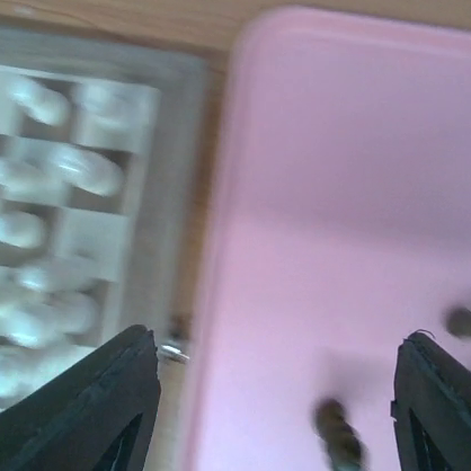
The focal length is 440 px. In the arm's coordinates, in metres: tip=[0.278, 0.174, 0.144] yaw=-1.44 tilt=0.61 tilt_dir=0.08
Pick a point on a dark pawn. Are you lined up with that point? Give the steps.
Dark pawn: at (344, 449)
Going straight down, the gripper lands at: (271, 305)
Error right in the picture ≈ 0.029 m
Error up in the picture ≈ -0.051 m
Picture right, in the arm's axes = (cos(yaw), sin(yaw)) = (cos(-1.44), sin(-1.44)) = (0.130, -0.991)
Picture up, in the arm's axes = (-sin(yaw), cos(yaw)) = (0.991, 0.130)
Move = error right × picture right + error up × picture up = 0.029 × (0.130, -0.991) + (-0.051) × (0.991, 0.130) = (-0.047, -0.035) m
Goal = tip + move = (0.278, 0.174) + (-0.047, -0.035) = (0.231, 0.139) m
Distance to move = √((-0.047)² + (-0.035)²) = 0.059 m
Lined up (within 0.02 m)? 0.059 ≥ 0.02, so no
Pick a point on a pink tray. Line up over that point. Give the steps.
Pink tray: at (414, 171)
Going straight down, the gripper lands at: (271, 305)
Error right in the picture ≈ 0.077 m
Error up in the picture ≈ 0.072 m
Picture right, in the arm's axes = (cos(yaw), sin(yaw)) = (cos(-1.44), sin(-1.44)) = (0.130, -0.991)
Picture up, in the arm's axes = (-sin(yaw), cos(yaw)) = (0.991, 0.130)
Move = error right × picture right + error up × picture up = 0.077 × (0.130, -0.991) + 0.072 × (0.991, 0.130) = (0.081, -0.067) m
Goal = tip + move = (0.278, 0.174) + (0.081, -0.067) = (0.359, 0.107) m
Distance to move = √(0.081² + (-0.067)²) = 0.105 m
Lined up already (within 0.02 m)? 0.105 ≥ 0.02, so no
